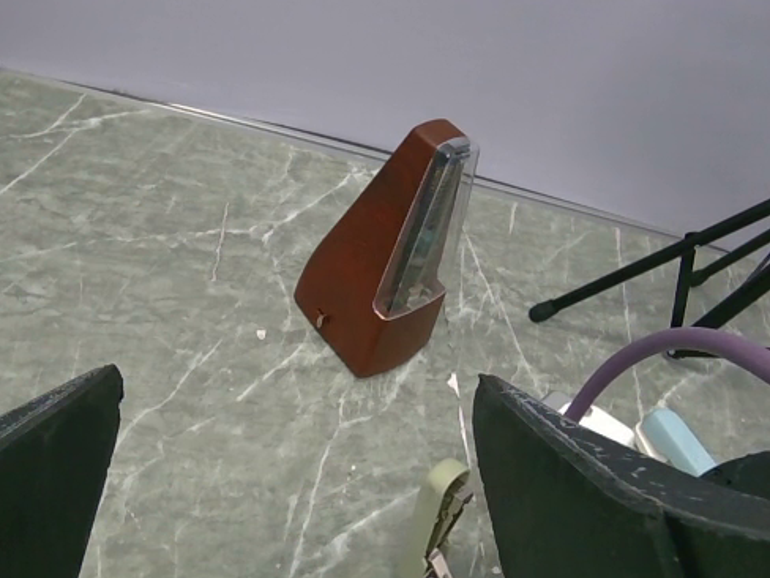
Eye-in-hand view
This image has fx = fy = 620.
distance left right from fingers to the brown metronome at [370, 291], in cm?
Right by 4.2 cm
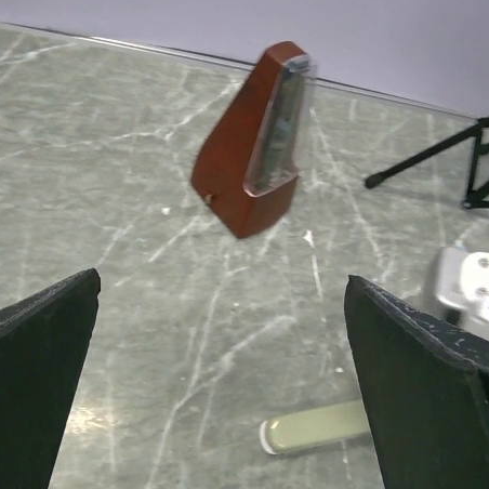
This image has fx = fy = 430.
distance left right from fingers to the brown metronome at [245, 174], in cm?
Right by 1.0 cm
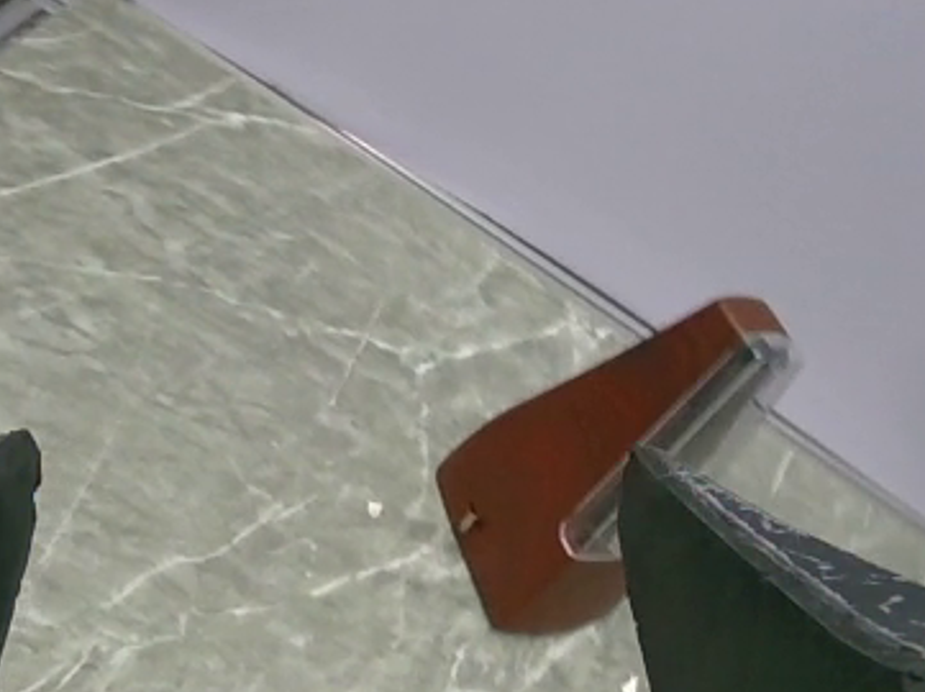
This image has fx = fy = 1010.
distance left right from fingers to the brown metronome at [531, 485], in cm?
Right by 8.9 cm
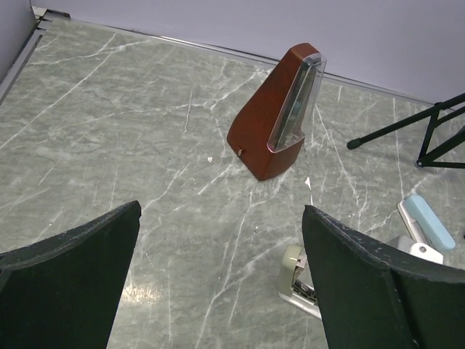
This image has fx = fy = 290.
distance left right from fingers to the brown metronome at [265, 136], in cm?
Right by 5.3 cm
